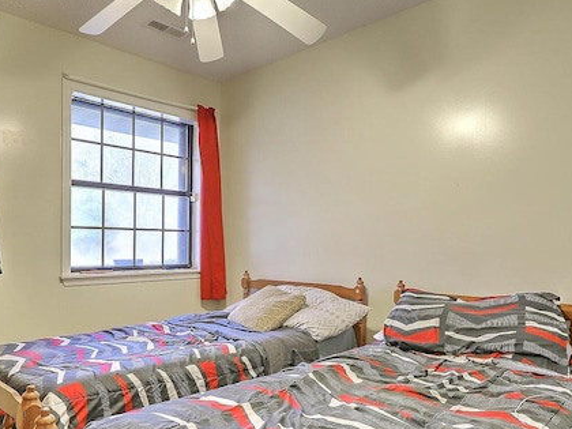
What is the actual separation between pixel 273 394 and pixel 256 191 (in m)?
2.36

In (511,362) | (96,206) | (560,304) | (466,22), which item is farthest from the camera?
(96,206)

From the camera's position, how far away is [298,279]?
3.56 meters

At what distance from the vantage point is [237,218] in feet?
13.2

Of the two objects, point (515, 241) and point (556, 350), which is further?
point (515, 241)

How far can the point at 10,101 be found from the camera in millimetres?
2956

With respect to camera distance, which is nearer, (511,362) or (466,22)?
(511,362)

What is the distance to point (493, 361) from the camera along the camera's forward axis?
2109 millimetres

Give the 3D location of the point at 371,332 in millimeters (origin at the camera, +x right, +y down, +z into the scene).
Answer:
(568, 804, 3165)

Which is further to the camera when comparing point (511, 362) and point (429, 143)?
point (429, 143)

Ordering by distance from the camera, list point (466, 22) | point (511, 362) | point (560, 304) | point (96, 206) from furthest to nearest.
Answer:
1. point (96, 206)
2. point (466, 22)
3. point (560, 304)
4. point (511, 362)

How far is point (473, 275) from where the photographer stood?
9.06 ft

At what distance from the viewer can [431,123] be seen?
2.97 meters

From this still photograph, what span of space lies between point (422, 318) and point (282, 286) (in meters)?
1.18

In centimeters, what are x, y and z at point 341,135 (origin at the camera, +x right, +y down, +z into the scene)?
(37, -54, 339)

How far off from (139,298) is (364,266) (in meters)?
1.74

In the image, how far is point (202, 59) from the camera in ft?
8.07

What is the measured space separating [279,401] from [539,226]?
5.65ft

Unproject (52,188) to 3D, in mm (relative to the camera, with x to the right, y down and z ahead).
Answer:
(-1609, -177, 3126)

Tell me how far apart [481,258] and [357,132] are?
3.79 feet

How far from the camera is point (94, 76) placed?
11.1ft

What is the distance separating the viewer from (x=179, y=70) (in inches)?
154

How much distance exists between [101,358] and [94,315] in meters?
1.35
